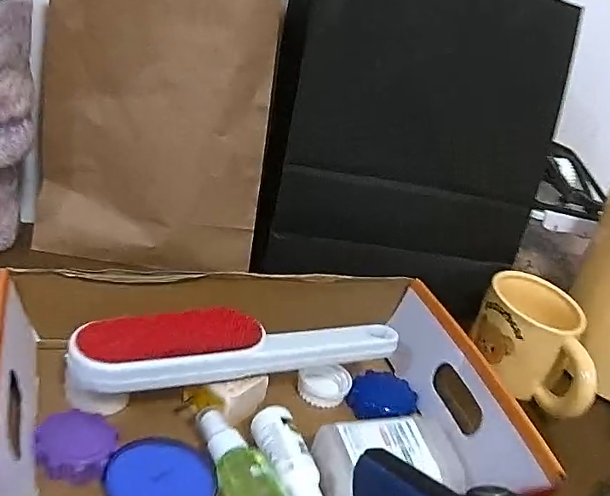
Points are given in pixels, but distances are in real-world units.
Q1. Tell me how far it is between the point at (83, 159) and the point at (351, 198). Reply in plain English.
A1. The point at (83, 159) and the point at (351, 198) sit about 24.2 cm from each other.

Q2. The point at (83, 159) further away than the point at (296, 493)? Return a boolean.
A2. true

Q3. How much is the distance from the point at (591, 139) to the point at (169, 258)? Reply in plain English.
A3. distance from the point at (591, 139) to the point at (169, 258) is roughly 50.8 cm

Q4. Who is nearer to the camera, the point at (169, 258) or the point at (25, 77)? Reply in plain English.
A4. Out of the point at (169, 258) and the point at (25, 77), closest to the camera is the point at (25, 77).

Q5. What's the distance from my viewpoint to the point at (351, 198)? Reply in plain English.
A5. The depth at the point at (351, 198) is 55.9 cm.

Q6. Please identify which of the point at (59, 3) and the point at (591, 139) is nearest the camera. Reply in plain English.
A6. Measured from the camera, the closer of the point at (59, 3) and the point at (591, 139) is the point at (59, 3).

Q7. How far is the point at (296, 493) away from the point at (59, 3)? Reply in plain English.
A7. Between the point at (296, 493) and the point at (59, 3), the distance is 44.2 cm.

